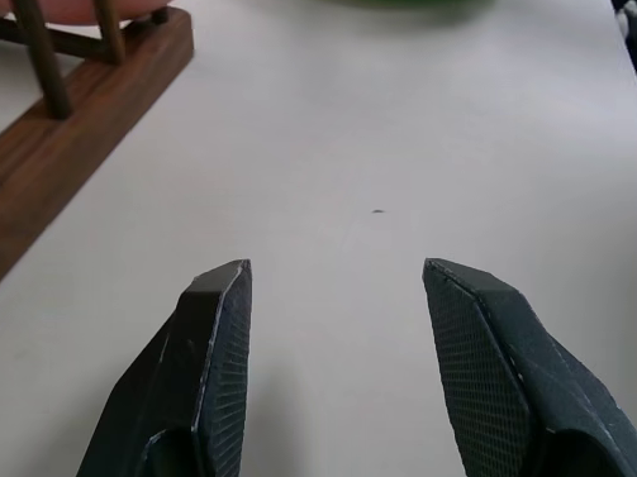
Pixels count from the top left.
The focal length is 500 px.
Q: Of the surface at [398, 210] and the surface at [342, 18], which has the smaller depth? Reply in plain English.
A: Comparing the surface at [398, 210] and the surface at [342, 18], the smaller distance from the camera belongs to the surface at [398, 210].
Q: Of the surface at [124, 179] and the surface at [52, 267], which has the smaller depth? Reply in plain English.
A: Comparing the surface at [124, 179] and the surface at [52, 267], the smaller distance from the camera belongs to the surface at [52, 267].
Q: Of the surface at [184, 123] and the surface at [43, 224], which has the smaller depth? Reply in plain English.
A: Comparing the surface at [184, 123] and the surface at [43, 224], the smaller distance from the camera belongs to the surface at [43, 224].
Q: What distance separates the surface at [126, 185] from the camera? Reply in plain English.
A: The range from the camera to the surface at [126, 185] is 0.179 m.
Q: I'd like to know the distance between the surface at [126, 185] and the surface at [184, 123]. Reply in plain English.
A: Straight-line distance, the surface at [126, 185] to the surface at [184, 123]: 0.042 m.
